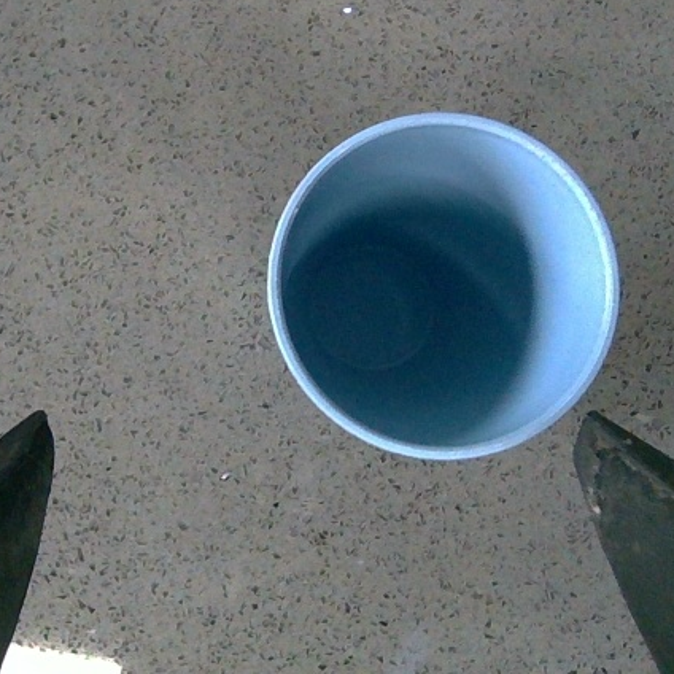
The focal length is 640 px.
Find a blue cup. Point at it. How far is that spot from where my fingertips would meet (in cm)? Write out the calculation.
Where the fingertips would meet: at (304, 435), depth ~ 10.2 cm
Blue cup: at (442, 336), depth ~ 23.5 cm
Ahead = object depth - fingertip depth = 23.5 - 10.2 = 13.3 cm
Right of the fingertips ~ 6.3 cm
Down from the fingertips ~ -0.9 cm
Total distance = sqrt(ahead**2 + right**2 + down**2) = sqrt(13.3**2 + 6.3**2 + (-0.9)**2) = 14.7 cm
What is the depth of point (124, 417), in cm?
24.3
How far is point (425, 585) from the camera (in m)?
0.23
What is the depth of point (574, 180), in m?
0.14
